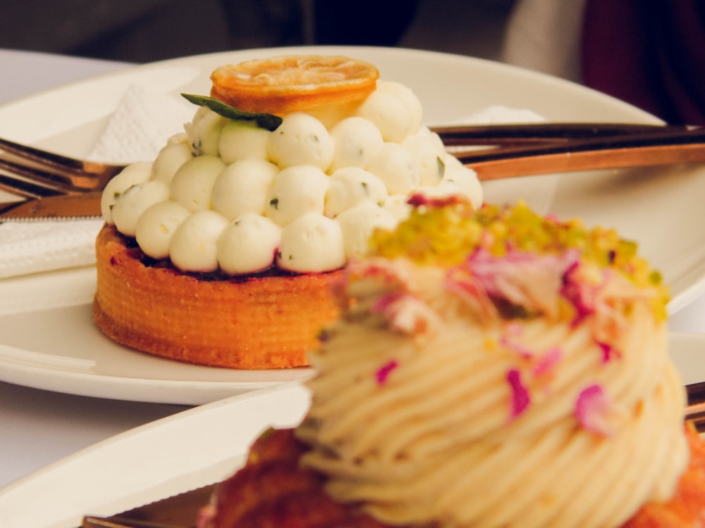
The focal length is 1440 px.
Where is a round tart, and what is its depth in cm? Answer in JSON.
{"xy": [207, 310], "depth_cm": 30.4}
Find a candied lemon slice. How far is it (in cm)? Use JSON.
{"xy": [292, 83], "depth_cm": 31.5}
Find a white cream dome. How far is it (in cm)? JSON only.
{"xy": [284, 185], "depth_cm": 30.2}
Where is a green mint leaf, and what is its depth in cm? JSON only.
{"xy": [234, 112], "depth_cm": 30.8}
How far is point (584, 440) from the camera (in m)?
0.205
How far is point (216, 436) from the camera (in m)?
0.255
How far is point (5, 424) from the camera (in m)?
0.285
